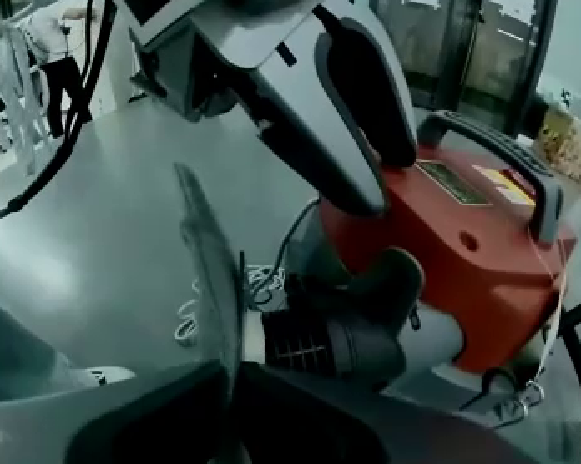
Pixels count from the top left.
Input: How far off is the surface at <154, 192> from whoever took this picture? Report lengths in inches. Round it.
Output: About 37 inches from the camera.
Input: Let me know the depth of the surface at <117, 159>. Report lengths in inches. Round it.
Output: 46 inches, roughly.
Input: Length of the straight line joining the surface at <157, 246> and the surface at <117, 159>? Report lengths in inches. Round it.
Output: It's about 33 inches.
